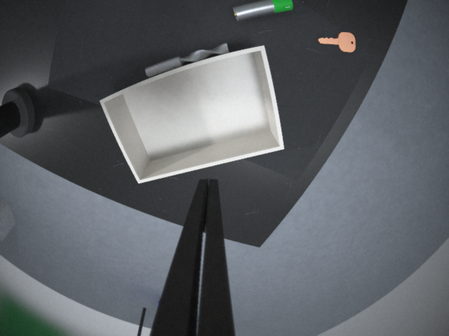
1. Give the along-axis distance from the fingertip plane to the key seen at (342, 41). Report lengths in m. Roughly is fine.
0.15 meters
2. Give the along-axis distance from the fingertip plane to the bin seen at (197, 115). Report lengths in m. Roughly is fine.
0.14 meters
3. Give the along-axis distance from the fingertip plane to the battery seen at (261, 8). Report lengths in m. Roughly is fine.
0.13 meters
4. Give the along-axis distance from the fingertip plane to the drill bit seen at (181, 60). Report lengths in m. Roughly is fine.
0.14 meters
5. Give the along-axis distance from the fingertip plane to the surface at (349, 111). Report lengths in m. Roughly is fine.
0.15 meters
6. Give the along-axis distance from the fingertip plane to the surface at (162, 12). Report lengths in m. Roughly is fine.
0.15 meters
